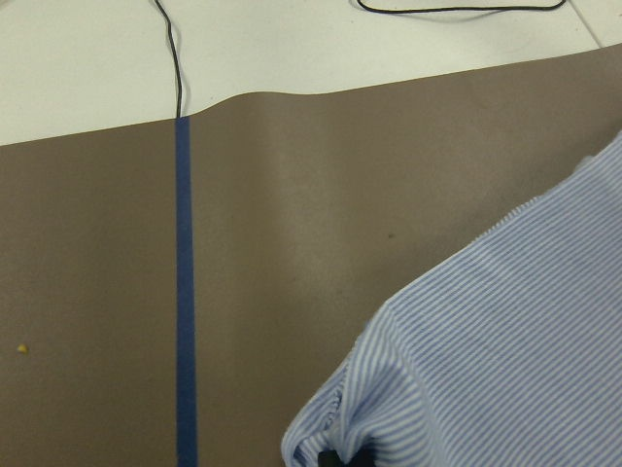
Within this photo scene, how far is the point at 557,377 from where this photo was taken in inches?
8.61

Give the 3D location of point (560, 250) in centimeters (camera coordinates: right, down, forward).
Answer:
(13.5, 0.8, 24.6)

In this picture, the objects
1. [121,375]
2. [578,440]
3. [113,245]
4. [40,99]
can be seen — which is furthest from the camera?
[40,99]

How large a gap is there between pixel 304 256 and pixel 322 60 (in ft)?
0.971

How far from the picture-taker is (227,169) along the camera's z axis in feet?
0.948

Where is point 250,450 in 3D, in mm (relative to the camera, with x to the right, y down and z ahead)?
(-29, 102, 214)

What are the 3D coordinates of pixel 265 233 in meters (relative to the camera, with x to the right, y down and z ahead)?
(-0.027, -0.002, 0.267)

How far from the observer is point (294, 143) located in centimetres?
29.7

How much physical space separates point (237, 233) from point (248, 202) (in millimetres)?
21

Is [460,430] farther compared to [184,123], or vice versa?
[184,123]

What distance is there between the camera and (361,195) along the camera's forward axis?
27.6 cm

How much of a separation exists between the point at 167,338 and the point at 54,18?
1.596 ft

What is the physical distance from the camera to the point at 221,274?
10.10 inches

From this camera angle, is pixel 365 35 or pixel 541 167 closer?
pixel 541 167

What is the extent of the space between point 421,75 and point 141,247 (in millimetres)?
335

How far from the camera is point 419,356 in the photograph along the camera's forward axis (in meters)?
0.216

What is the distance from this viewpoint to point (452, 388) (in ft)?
0.705

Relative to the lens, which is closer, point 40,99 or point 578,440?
point 578,440

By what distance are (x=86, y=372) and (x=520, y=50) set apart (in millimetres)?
489

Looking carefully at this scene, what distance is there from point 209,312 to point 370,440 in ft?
0.363

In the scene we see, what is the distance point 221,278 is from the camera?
0.255 meters

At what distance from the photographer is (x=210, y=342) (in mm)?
239

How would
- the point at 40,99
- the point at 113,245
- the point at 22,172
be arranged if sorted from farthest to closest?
the point at 40,99 → the point at 22,172 → the point at 113,245
